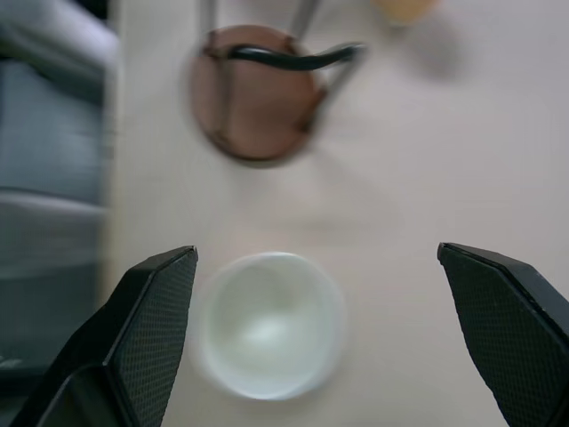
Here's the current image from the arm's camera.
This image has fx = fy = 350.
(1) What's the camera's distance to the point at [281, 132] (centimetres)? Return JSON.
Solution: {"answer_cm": 28}
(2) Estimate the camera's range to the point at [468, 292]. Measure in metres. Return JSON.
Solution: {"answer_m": 0.09}
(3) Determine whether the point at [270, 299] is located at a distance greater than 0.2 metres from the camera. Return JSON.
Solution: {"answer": true}
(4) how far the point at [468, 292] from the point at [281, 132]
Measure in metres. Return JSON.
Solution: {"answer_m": 0.21}
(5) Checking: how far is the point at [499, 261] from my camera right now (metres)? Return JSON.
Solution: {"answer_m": 0.08}
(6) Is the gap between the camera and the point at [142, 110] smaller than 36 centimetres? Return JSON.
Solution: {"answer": true}
